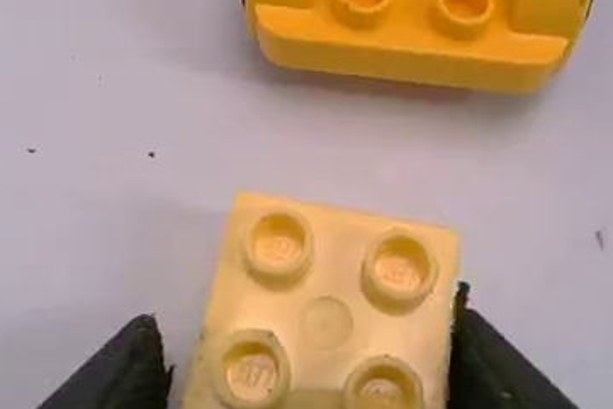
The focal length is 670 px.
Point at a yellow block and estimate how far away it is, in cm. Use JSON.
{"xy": [314, 391], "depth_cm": 8.3}
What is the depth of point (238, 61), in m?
0.129
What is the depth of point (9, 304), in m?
0.106
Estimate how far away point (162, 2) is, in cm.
13.5
